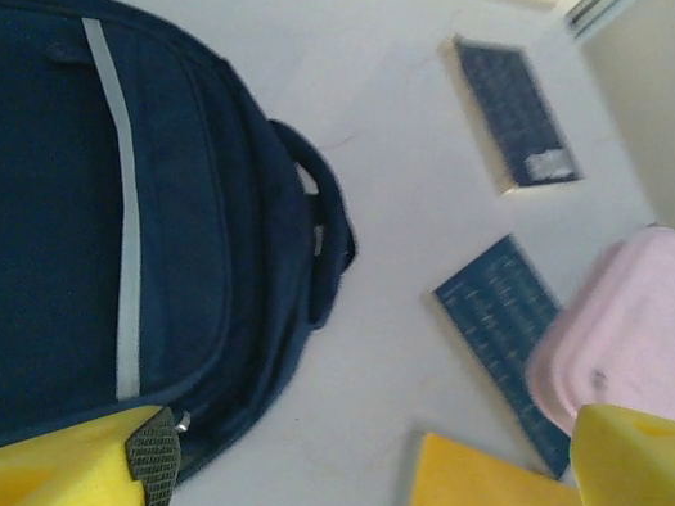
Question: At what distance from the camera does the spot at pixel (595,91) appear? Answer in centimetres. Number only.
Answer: 65.7

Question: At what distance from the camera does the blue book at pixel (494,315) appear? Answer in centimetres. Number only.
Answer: 43.3

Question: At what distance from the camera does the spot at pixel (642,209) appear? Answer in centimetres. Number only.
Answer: 60.6

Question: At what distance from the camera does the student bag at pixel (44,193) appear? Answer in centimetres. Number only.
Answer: 26.2

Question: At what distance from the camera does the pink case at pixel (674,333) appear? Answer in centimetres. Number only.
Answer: 18.2

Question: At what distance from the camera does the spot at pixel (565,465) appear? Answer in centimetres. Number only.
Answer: 40.7

